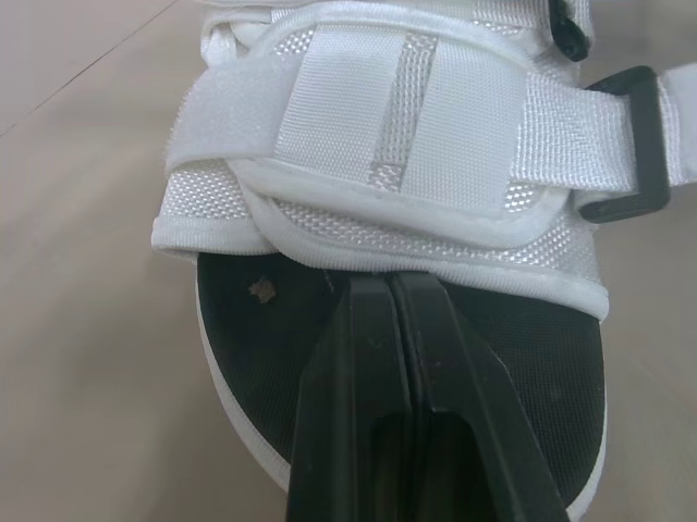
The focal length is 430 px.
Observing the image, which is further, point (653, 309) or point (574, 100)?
point (653, 309)

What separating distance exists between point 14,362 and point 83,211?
0.064 m

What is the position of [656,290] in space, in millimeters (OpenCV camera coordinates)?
(87, 9, 121)

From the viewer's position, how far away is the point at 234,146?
9.0cm

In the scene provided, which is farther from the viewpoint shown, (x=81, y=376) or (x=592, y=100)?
(x=81, y=376)

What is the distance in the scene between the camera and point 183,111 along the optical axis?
103 mm

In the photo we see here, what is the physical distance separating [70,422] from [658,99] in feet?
0.513

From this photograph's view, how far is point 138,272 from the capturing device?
0.139 meters

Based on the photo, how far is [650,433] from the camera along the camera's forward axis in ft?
0.324

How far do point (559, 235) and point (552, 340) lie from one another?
23 mm

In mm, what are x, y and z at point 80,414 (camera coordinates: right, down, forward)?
(-71, 40, 110)

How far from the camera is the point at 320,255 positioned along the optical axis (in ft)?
0.283

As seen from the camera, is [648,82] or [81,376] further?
[81,376]

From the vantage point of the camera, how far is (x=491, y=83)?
0.083m

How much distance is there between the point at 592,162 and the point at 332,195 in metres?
0.052

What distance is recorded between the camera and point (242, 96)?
91mm

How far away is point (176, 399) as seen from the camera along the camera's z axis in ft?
0.359
